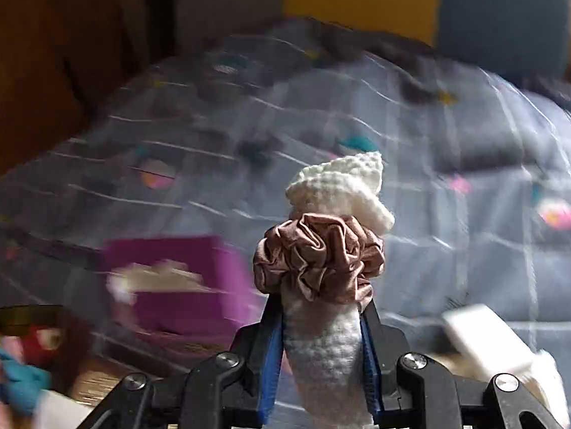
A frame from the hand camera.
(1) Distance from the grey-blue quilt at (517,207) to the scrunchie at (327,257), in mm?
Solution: Straight line: 362 mm.
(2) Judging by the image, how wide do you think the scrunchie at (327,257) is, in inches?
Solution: Close to 1.1 in.
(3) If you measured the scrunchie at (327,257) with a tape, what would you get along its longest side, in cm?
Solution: 4.5 cm, roughly.
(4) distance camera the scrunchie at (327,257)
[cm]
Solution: It's 10.1 cm away.
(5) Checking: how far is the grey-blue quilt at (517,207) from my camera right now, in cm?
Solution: It's about 34.9 cm away.
